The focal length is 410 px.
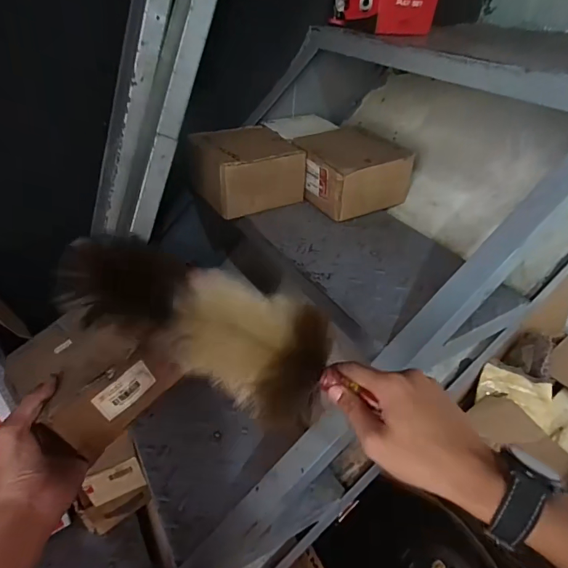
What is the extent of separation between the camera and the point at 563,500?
282 millimetres

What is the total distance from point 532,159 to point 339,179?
0.33 metres

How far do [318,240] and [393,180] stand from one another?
0.655 ft

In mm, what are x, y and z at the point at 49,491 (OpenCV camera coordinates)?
(-217, 192, 377)

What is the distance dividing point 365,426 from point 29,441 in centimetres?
30.9

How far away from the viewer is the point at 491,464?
11.51 inches

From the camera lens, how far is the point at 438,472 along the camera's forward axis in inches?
11.66

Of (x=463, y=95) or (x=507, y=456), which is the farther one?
(x=463, y=95)

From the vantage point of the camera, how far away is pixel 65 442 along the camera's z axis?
41.6 cm

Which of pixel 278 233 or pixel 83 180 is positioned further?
pixel 83 180

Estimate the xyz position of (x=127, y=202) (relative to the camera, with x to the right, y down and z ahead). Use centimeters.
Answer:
(-27.0, -14.1, 70.0)

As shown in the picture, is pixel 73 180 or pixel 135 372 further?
pixel 73 180

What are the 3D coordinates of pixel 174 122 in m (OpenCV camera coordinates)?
(-0.164, -0.242, 0.608)

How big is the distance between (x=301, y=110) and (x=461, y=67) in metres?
0.43

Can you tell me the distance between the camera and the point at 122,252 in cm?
49.4

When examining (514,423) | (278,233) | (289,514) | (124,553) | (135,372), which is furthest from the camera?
(514,423)

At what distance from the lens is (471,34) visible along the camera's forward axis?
1.02m

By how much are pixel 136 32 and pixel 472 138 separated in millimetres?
615

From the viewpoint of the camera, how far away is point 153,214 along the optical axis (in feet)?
2.15

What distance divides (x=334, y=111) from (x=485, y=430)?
818 millimetres

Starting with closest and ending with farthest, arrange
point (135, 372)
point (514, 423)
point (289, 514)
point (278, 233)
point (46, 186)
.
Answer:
point (135, 372), point (289, 514), point (278, 233), point (514, 423), point (46, 186)

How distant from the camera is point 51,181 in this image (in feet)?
3.42

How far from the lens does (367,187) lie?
29.26 inches
